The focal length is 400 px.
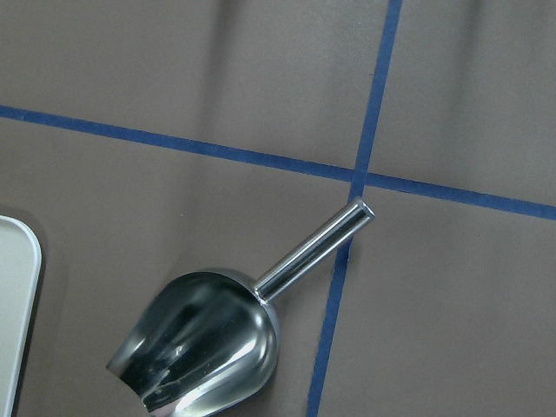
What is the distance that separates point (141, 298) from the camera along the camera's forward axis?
1.082 feet

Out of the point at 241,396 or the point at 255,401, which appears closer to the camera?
the point at 241,396

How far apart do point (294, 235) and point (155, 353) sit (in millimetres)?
136

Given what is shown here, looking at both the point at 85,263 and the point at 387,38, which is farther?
the point at 85,263

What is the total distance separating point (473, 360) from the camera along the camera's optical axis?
11.87 inches

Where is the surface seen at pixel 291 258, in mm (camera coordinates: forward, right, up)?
(268, 8, -34)

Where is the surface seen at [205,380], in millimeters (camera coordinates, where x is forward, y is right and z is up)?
(294, -54, -127)

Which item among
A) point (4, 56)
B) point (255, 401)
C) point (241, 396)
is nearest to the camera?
point (241, 396)

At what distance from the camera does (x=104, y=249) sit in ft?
1.093

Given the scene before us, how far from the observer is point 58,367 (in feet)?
1.105

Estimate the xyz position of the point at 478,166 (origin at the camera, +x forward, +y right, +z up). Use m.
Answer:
(0.302, 0.150, 0.031)

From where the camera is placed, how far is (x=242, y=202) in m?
0.321

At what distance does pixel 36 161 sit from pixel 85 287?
11.5 centimetres

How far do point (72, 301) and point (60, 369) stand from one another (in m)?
0.058

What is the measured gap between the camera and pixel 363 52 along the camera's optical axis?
31.1 centimetres

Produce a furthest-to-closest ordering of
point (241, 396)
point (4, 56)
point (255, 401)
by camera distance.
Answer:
point (4, 56), point (255, 401), point (241, 396)

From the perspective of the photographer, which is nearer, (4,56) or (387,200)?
(387,200)

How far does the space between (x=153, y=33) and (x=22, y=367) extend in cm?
30.2

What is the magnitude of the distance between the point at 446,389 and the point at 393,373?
4.0 cm

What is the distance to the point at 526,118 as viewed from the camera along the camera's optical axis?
298 millimetres

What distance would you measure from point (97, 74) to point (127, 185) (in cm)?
9.7

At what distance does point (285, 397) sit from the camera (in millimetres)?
316

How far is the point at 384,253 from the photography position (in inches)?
12.16
